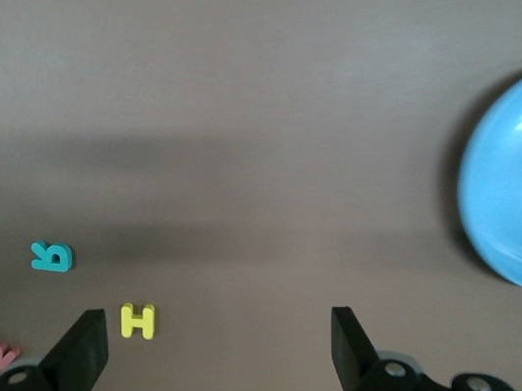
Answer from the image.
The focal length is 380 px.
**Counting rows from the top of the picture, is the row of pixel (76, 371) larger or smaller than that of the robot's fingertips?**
Larger.

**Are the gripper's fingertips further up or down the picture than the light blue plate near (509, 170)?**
Down.

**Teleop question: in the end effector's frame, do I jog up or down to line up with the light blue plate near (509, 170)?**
Up.

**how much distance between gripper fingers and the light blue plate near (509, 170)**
0.286 m.

